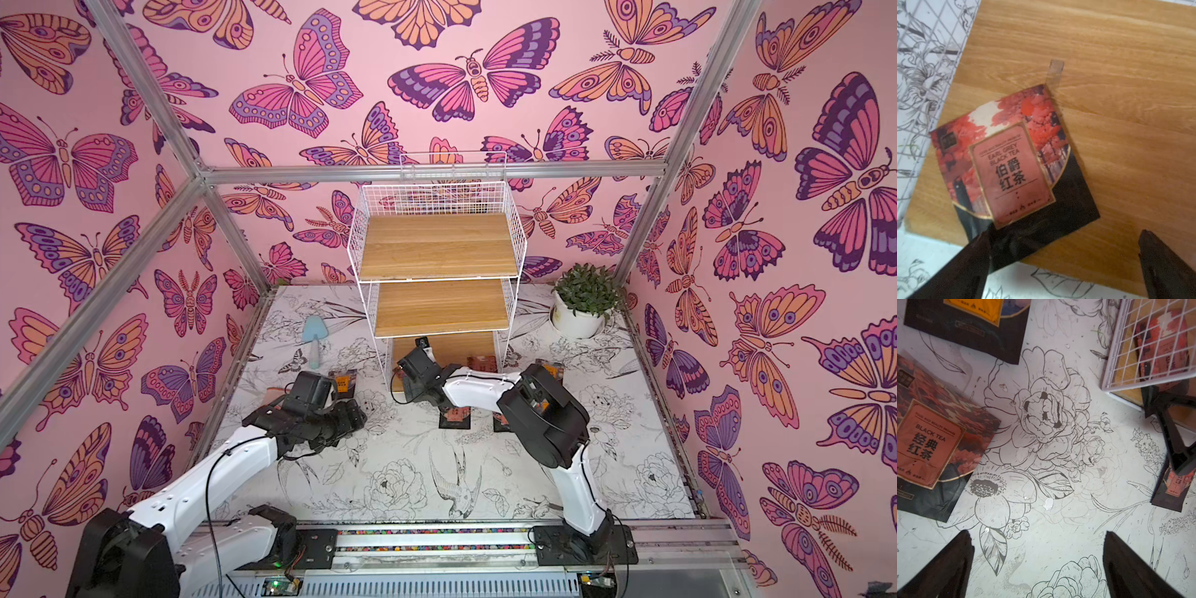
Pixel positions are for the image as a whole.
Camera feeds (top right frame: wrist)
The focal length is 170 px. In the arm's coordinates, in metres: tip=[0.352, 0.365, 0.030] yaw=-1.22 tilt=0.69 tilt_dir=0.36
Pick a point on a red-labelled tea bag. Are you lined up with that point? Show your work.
Red-labelled tea bag: pixel (1011, 170)
Spot straight below the gripper: (1065, 239)
Gap right in the picture ≈ -0.033 m
Gap up in the picture ≈ 0.038 m
Picture right, in the arm's axes = (cos(yaw), sin(yaw)) = (cos(-1.22), sin(-1.22)) = (0.344, -0.939)
Picture up, in the arm's axes = (-sin(yaw), cos(yaw)) = (0.939, 0.344)
Move = gap right × picture right + gap up × picture up = -0.033 × (0.344, -0.939) + 0.038 × (0.939, 0.344) = (0.024, 0.044) m
Goal = tip + move = (0.352, 0.365) + (0.024, 0.044) = (0.376, 0.409) m
Length of the move = √(0.024² + 0.044²) = 0.050 m
Lined up (within 0.02 m)? 0.050 ≥ 0.02, so no
